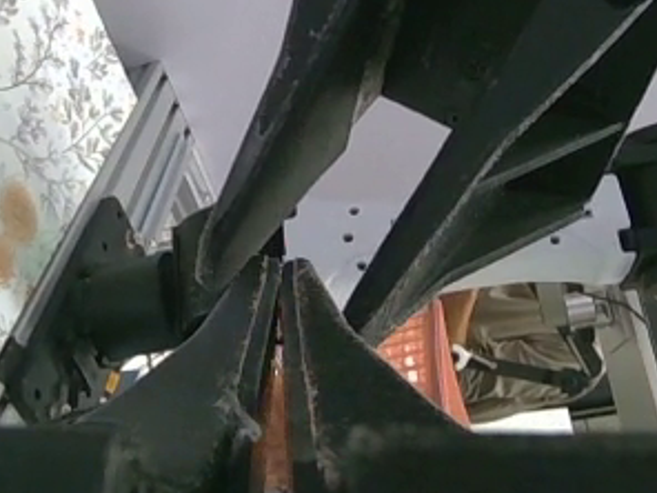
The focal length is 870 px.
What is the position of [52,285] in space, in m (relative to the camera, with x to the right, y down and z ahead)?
(-0.171, 0.024, 0.531)

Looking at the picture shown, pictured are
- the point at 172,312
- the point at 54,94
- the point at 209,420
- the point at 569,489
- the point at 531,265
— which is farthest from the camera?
the point at 54,94

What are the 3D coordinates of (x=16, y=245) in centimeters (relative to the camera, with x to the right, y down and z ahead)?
(-18.6, -0.1, 50.7)

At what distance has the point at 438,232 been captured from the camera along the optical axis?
0.15m

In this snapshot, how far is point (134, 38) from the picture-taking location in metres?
0.78

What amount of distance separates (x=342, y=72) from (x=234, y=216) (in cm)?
3.7

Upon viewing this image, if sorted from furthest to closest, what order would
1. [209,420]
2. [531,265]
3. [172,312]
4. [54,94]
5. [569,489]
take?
[54,94] → [172,312] → [531,265] → [209,420] → [569,489]

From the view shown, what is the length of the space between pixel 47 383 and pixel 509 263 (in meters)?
0.27

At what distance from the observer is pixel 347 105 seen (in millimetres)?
181

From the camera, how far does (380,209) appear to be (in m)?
0.52

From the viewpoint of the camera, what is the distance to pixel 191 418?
0.08 m

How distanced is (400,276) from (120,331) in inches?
16.33

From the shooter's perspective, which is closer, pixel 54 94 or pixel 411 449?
pixel 411 449

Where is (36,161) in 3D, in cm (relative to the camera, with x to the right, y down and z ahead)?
(-18.9, -5.5, 54.8)

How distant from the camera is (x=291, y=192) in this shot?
0.17 m

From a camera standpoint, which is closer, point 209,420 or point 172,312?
point 209,420

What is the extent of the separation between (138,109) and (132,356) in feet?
0.84

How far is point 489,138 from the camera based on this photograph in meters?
0.15

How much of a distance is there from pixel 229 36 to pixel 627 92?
643 mm

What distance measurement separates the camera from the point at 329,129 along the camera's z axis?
17.6 centimetres

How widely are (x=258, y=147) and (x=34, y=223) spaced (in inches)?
16.30

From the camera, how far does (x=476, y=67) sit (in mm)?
189
